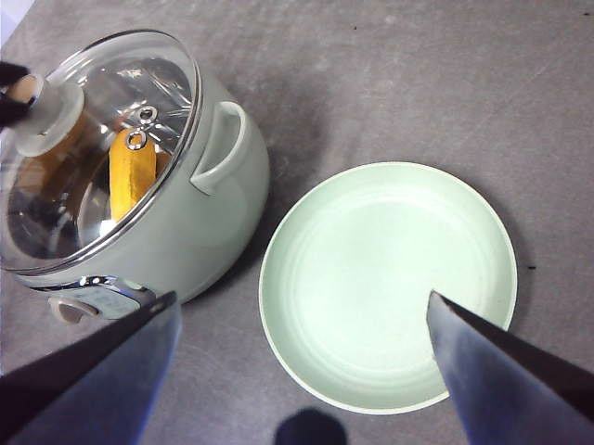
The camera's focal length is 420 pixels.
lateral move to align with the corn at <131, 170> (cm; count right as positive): -15.5
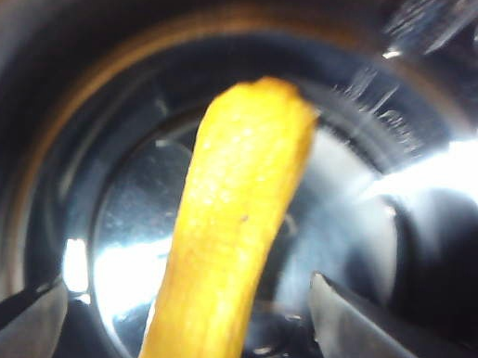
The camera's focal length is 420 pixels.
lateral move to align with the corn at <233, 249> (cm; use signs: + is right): 1.4
